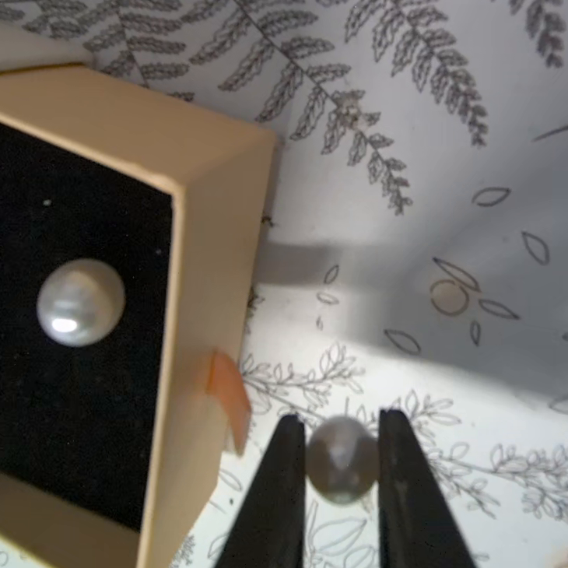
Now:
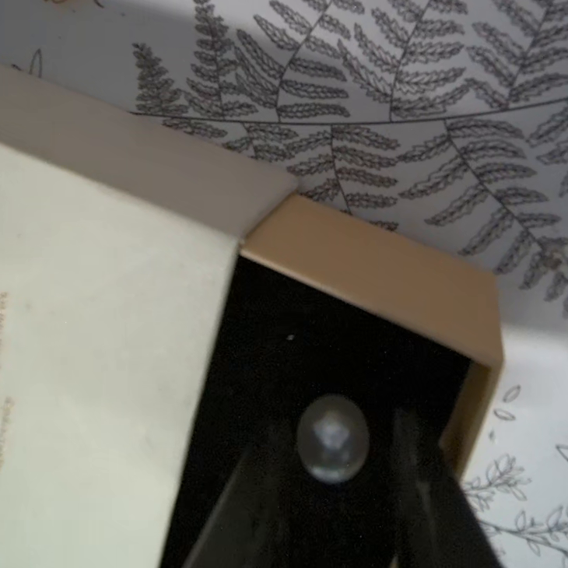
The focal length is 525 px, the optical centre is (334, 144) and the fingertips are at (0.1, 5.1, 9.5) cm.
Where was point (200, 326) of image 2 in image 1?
out of view
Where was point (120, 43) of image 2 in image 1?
out of view
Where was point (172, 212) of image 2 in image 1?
out of view
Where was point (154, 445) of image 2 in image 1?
out of view
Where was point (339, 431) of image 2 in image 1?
[80, 291]
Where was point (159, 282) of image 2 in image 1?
out of view
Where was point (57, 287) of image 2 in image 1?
out of view
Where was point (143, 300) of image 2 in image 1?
out of view
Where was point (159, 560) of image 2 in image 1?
out of view
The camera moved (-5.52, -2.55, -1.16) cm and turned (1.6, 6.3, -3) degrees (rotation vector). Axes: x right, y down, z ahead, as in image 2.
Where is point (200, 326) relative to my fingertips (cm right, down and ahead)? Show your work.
Same point in image 1: out of view, so can't triangulate
Depth by eye ~ 9.1 cm
Right of the camera ~ -2.3 cm
Down from the camera ~ 2.9 cm
From the fingertips = (right, down, depth) - fingertips = (-2.3, 2.9, 9.1) - (0.1, 5.1, 9.5) = (-2.4, -2.2, -0.4) cm
Between the fingers? no
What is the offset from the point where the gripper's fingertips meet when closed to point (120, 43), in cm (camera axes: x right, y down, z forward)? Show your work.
Same point in image 1: out of view, so can't triangulate
Depth by eye ~ 12.2 cm
Right of the camera = (x - centre x) * depth / focal length = (120 - 334) * 12.2 / 525 = -5.0 cm
Down from the camera = (y - centre y) * depth / focal length = (43 - 144) * 12.2 / 525 = -2.3 cm
From the fingertips = (right, down, depth) - fingertips = (-5.0, -2.3, 12.2) - (0.1, 5.1, 9.5) = (-5.1, -7.4, 2.7) cm
Between the fingers? no
